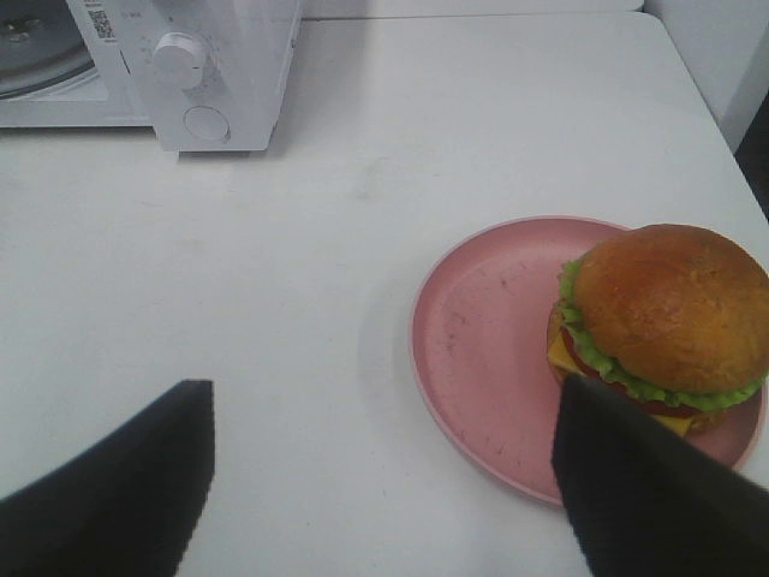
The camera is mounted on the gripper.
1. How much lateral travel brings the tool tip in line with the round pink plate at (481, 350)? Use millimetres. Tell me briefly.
Close to 69 millimetres to the right.
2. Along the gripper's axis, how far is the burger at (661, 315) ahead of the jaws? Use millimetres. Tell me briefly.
About 167 millimetres along the axis.
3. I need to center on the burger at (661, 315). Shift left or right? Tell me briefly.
Right, that's it.
